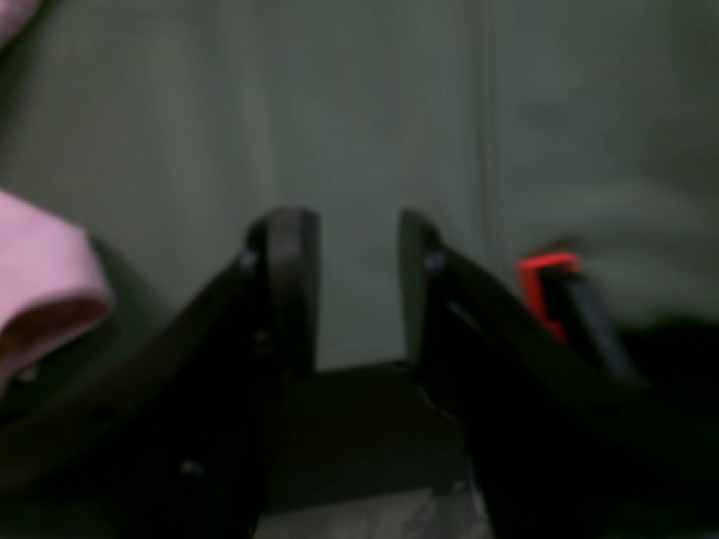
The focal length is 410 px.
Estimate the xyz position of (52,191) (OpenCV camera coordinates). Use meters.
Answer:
(-0.148, -0.038, 0.196)

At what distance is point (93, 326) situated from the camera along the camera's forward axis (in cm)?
19.9

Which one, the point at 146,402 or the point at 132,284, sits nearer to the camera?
the point at 146,402

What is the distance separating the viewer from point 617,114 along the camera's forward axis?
224 mm

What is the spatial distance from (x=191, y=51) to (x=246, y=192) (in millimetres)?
75

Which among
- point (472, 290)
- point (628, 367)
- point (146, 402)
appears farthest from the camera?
point (628, 367)

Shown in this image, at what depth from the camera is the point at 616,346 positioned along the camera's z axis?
190mm

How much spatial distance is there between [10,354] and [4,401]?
2.0 cm

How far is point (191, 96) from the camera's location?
0.671 feet

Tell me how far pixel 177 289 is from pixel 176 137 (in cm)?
7.6

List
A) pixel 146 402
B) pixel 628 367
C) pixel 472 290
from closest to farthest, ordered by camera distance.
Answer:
pixel 146 402 < pixel 472 290 < pixel 628 367

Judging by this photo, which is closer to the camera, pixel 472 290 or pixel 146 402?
pixel 146 402

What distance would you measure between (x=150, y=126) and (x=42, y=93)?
0.171ft

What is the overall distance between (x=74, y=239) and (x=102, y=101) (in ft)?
0.23

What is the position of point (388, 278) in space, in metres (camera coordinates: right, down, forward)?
(0.015, 0.005, 0.214)

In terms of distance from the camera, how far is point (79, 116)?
0.20 metres

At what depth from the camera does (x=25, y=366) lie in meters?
0.18

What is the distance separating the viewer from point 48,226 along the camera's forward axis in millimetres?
195

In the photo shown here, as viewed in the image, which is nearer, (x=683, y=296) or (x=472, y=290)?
(x=472, y=290)

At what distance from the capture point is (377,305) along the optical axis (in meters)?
0.21

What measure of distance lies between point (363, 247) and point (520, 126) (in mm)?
106

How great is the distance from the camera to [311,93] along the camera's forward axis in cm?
21.1

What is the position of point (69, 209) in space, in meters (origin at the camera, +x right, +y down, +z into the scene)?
(-0.141, -0.029, 0.197)
